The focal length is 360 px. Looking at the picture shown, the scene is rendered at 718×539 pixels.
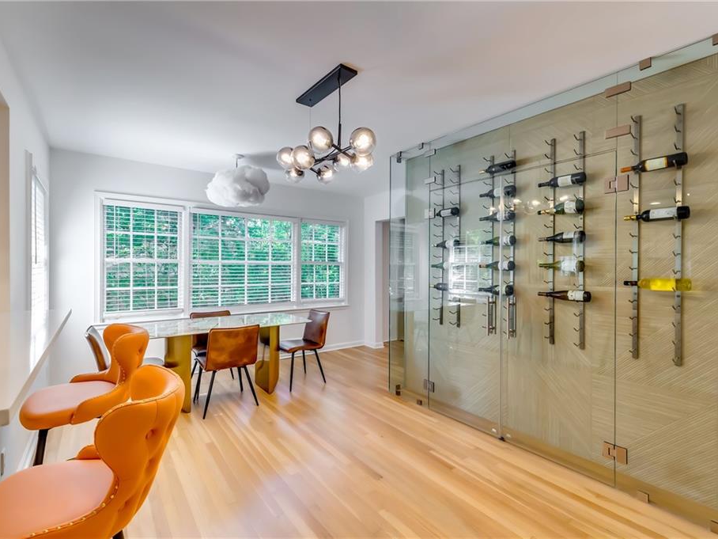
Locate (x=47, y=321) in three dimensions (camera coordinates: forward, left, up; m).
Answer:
(1.69, 1.50, -0.25)

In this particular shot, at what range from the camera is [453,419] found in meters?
3.25

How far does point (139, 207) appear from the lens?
4232 millimetres

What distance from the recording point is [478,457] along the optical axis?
8.56 feet

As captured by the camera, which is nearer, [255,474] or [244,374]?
[255,474]

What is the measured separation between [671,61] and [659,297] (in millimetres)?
1358

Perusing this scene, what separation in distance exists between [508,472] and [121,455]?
2.38 metres

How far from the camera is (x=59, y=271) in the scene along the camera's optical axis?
3.73 metres

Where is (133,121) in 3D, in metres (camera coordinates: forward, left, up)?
(3.03, 1.92, 1.26)

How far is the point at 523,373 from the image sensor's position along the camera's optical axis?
2.83 metres

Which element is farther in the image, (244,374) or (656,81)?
(244,374)

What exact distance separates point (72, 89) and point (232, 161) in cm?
180

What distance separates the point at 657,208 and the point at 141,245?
486cm

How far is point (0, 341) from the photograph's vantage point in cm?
117

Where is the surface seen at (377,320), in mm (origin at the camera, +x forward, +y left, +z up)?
(6156, -310, -864)

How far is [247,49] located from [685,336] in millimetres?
2971

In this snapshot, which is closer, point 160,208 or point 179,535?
point 179,535

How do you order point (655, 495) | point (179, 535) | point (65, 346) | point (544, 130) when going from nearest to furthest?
point (179, 535) → point (655, 495) → point (544, 130) → point (65, 346)

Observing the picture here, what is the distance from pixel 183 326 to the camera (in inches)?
137

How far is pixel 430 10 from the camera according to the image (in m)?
1.74

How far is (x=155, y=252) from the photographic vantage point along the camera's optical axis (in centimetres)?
436

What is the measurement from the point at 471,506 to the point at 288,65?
9.18 feet

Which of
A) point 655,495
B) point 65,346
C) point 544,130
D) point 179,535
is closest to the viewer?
point 179,535
